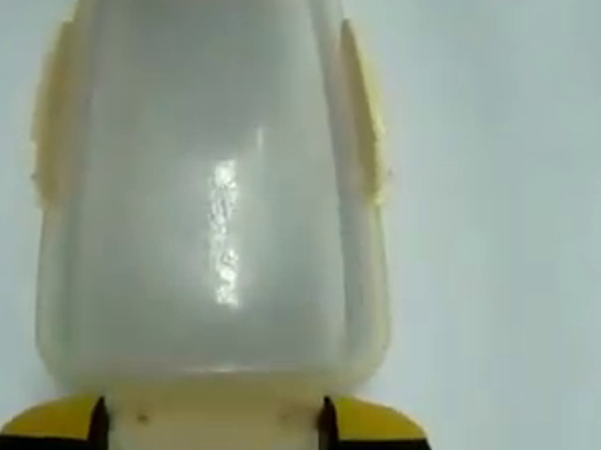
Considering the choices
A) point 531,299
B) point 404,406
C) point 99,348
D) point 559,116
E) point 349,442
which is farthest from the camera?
point 559,116

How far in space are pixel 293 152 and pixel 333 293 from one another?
0.157 feet

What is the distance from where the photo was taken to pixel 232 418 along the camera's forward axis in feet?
0.38

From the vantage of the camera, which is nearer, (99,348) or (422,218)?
(99,348)

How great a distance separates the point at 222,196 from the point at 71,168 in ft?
0.17

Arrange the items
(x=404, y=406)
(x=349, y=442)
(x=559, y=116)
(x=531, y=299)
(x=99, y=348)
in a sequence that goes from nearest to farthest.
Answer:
(x=349, y=442)
(x=99, y=348)
(x=404, y=406)
(x=531, y=299)
(x=559, y=116)

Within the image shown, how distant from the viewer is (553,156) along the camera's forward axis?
18.3 cm

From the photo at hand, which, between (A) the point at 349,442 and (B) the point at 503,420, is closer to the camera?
(A) the point at 349,442

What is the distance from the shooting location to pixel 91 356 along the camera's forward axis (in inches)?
4.45

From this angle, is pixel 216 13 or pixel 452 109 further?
pixel 452 109

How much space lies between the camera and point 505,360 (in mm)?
151

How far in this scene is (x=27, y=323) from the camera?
0.12 metres

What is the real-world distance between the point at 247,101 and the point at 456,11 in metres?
0.14

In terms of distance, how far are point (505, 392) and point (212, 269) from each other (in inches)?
4.95

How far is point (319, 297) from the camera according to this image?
0.13 metres

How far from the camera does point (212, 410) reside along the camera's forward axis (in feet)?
0.38

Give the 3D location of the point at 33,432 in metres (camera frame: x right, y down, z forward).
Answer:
(-0.057, 0.049, 0.074)

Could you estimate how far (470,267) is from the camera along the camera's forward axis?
15.7cm

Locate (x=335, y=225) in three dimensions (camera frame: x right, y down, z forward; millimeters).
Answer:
(12, 0, 139)

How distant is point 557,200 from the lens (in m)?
0.18

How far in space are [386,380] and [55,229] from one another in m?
0.12

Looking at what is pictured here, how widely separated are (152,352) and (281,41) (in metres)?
0.12

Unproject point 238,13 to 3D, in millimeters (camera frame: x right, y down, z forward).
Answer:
(-21, -83, 151)
